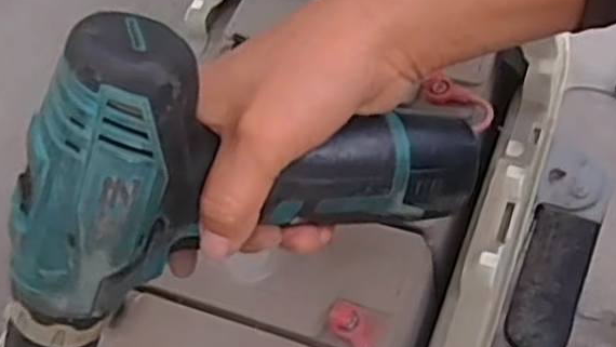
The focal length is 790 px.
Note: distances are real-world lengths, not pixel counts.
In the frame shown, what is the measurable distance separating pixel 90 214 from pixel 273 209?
0.076m

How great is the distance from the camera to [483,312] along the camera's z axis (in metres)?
0.416

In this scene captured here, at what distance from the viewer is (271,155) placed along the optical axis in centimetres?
29.5

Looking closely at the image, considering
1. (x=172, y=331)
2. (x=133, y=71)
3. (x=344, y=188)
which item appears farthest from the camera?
(x=172, y=331)

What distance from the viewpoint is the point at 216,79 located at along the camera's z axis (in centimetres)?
31.6

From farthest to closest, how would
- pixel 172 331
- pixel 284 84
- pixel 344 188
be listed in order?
pixel 172 331
pixel 344 188
pixel 284 84

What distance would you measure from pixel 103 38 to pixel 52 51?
24.47 inches

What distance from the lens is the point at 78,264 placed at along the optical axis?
0.301 m

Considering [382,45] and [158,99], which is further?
[382,45]

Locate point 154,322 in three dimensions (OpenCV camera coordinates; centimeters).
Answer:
(-8.3, 8.0, 42.5)

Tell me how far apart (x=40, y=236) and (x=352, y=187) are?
125 mm

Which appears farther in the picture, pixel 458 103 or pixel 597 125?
pixel 597 125

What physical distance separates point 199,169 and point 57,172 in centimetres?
5.4

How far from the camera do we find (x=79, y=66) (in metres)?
0.261

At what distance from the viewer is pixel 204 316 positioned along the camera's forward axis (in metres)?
0.422

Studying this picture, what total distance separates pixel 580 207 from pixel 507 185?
0.065m

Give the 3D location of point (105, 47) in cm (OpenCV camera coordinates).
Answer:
(-6.7, -4.2, 26.2)

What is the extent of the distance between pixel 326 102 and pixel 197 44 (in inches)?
10.95

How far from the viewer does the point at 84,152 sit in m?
0.273

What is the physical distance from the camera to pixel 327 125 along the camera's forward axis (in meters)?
0.304

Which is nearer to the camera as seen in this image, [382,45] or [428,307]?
[382,45]

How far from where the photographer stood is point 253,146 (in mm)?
292

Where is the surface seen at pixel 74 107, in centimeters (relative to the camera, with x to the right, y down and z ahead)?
(-7.9, -2.2, 26.7)
